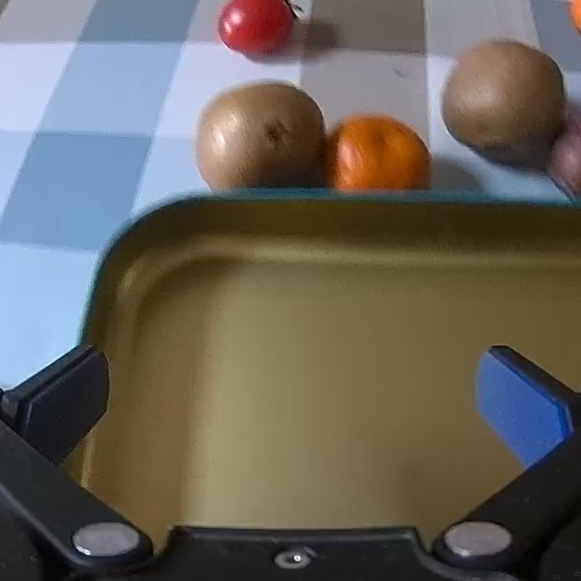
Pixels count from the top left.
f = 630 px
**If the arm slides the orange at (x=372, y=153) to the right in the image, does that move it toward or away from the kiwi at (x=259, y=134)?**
away from

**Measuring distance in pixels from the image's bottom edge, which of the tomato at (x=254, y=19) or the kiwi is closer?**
the kiwi

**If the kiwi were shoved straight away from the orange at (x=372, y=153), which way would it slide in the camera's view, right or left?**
left

